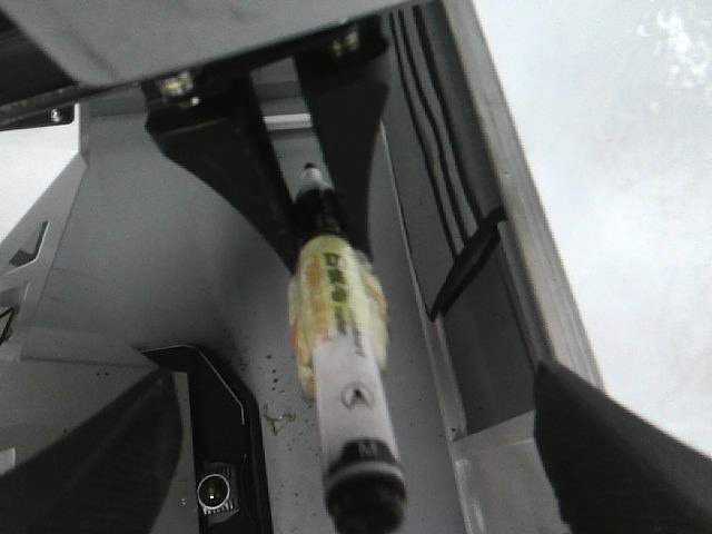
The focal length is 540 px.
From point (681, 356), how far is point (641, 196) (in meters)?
0.076

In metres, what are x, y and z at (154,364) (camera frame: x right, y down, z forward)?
(-0.337, 0.177, 0.893)

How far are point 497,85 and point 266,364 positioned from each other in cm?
87.8

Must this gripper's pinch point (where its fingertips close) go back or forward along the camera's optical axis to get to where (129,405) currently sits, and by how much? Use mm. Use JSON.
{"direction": "back", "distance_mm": 23}

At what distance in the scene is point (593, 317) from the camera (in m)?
0.270

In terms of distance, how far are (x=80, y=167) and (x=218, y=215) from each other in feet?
2.785

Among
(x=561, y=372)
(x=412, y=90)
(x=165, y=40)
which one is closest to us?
(x=165, y=40)

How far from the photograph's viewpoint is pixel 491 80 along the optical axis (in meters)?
0.337

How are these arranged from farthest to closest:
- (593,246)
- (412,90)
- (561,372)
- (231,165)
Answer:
(412,90)
(593,246)
(231,165)
(561,372)

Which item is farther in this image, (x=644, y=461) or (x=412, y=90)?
(x=412, y=90)

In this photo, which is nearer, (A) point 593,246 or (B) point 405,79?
(A) point 593,246

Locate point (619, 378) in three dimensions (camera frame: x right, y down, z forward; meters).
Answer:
(0.121, 0.058, 0.256)

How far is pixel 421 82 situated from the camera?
56.2cm

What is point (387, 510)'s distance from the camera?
3.44 inches

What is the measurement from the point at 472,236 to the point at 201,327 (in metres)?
0.795

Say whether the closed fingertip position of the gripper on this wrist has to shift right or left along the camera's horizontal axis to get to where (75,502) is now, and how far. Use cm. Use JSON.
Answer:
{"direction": "left", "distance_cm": 3.9}

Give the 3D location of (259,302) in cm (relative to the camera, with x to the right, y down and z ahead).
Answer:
(-21.5, 9.9, 116.3)

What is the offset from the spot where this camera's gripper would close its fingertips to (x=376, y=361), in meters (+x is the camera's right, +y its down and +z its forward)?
(0.003, -0.008, 0.006)

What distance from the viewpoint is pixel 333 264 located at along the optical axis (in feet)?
0.475

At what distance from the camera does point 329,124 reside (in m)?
0.132

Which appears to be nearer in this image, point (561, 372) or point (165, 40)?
point (165, 40)

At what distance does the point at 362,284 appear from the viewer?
14.4cm

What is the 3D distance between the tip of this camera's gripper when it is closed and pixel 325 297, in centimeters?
2.9

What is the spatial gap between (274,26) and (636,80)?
0.819 feet

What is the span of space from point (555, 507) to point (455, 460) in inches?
9.75

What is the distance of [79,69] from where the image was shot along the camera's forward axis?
0.224 ft

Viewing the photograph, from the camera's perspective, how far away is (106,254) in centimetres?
118.9
